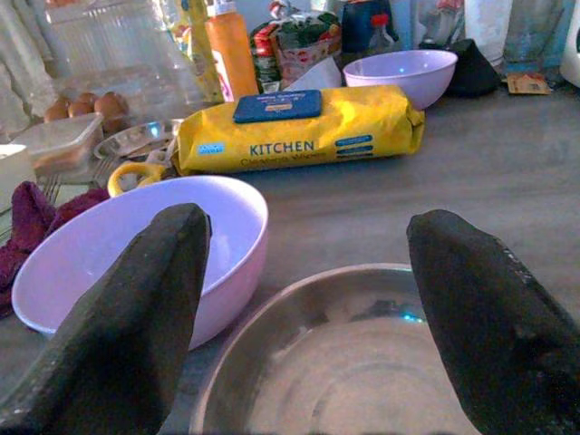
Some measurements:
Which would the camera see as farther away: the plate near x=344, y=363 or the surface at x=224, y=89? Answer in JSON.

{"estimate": "surface at x=224, y=89"}

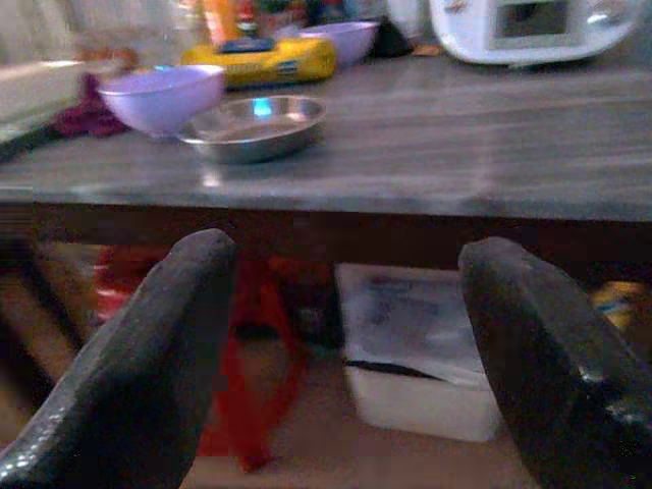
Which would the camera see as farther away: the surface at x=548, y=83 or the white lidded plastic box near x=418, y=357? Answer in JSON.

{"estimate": "white lidded plastic box near x=418, y=357"}

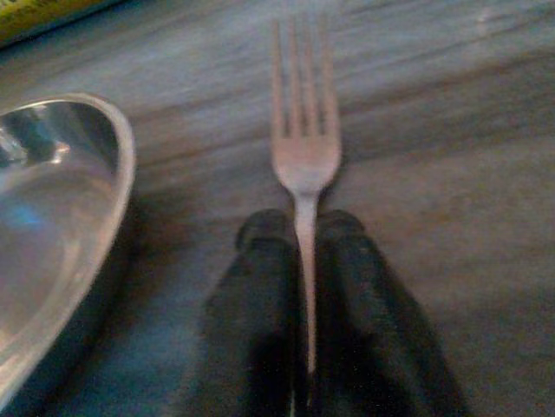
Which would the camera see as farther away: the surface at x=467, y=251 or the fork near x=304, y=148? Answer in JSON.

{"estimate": "fork near x=304, y=148"}

